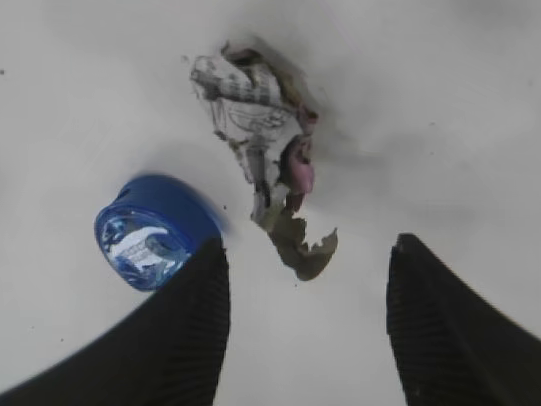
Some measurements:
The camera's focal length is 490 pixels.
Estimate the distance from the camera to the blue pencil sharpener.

Roughly 0.169 meters.

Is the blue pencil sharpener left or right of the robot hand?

Left.

